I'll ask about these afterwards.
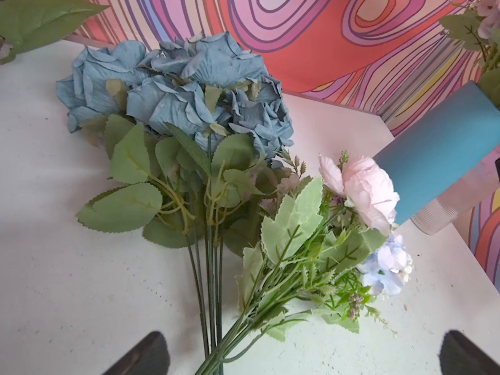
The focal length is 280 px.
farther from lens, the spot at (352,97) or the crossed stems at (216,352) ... the spot at (352,97)
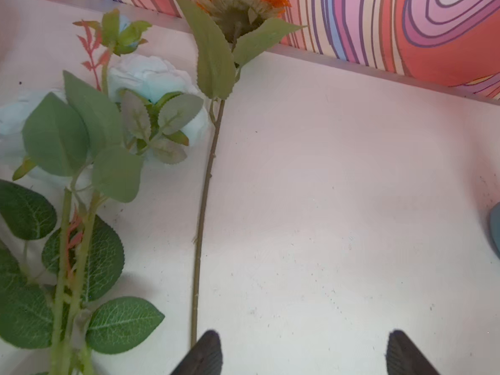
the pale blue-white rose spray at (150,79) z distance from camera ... 221 mm
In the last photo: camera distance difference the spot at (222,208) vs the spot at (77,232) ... 56 mm
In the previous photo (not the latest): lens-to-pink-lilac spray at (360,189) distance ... 187 mm
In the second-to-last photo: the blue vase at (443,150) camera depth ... 286 mm
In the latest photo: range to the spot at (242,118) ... 303 mm
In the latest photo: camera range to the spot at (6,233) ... 216 mm
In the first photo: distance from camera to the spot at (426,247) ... 447 mm
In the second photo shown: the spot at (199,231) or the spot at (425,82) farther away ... the spot at (425,82)
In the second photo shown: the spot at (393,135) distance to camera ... 357 mm
